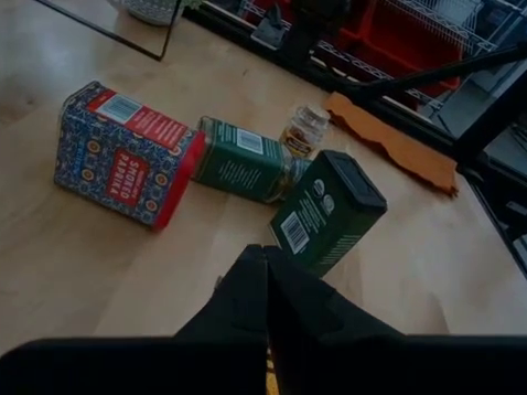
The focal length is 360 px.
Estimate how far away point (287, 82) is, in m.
0.584
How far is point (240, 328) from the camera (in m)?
0.060
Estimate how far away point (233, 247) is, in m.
0.266
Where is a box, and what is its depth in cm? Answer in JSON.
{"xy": [128, 153], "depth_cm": 20.9}
